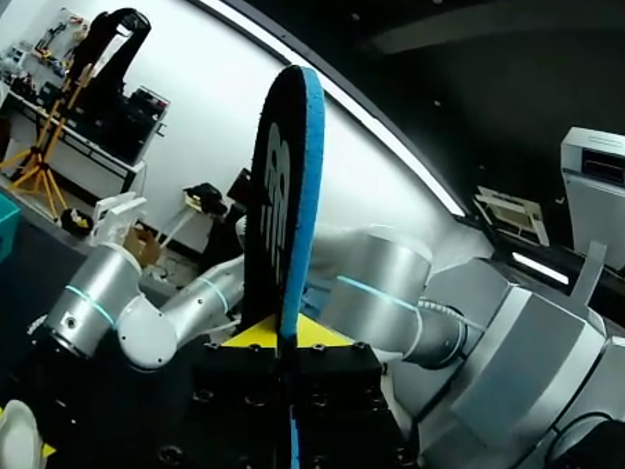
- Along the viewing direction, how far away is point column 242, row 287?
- 0.62 meters.
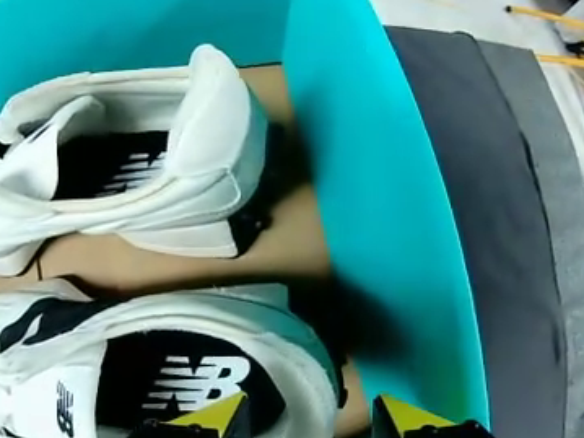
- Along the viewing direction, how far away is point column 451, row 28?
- 1.26 meters.
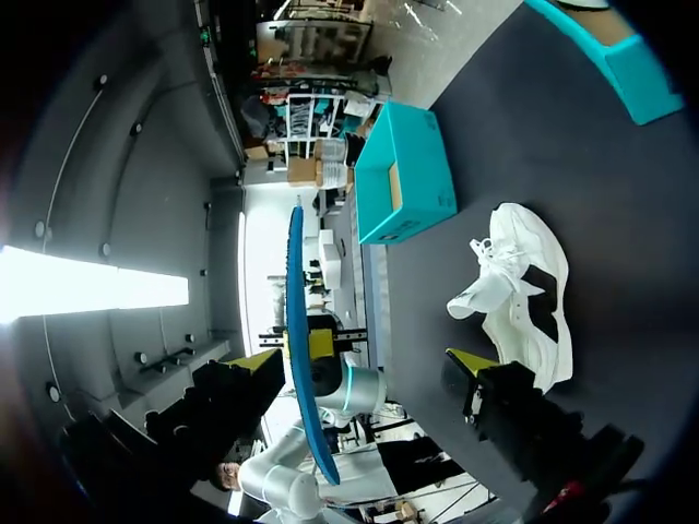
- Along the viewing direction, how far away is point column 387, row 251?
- 0.92 meters.
